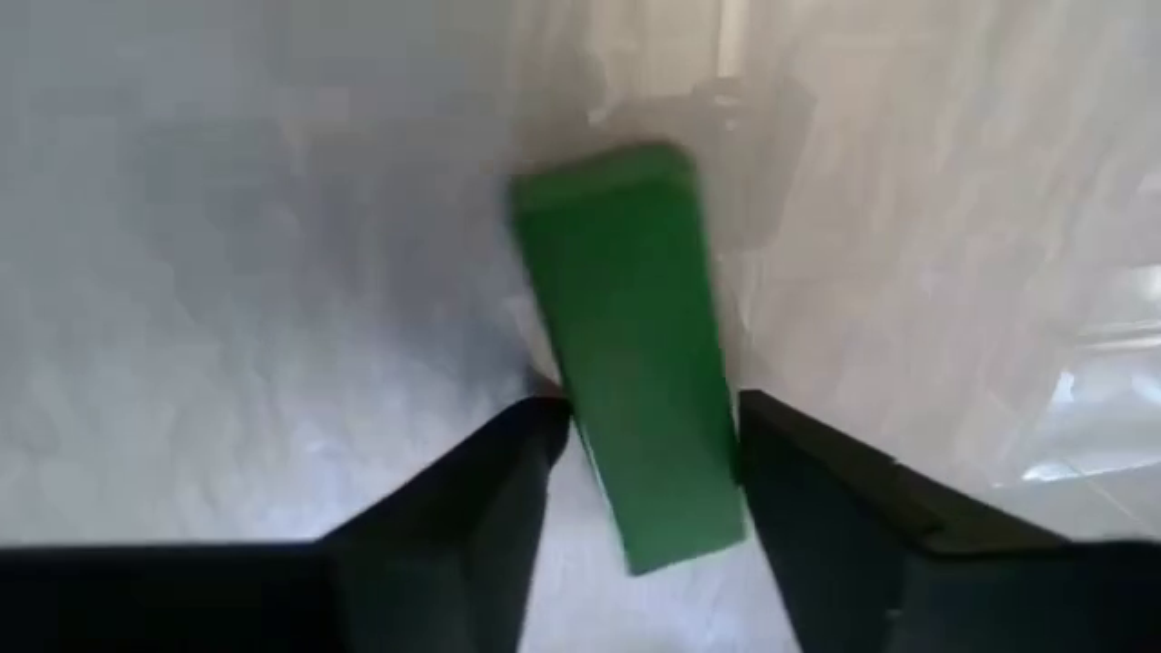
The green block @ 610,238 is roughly 2.4cm across.
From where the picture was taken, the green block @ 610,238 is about 7.9cm away.
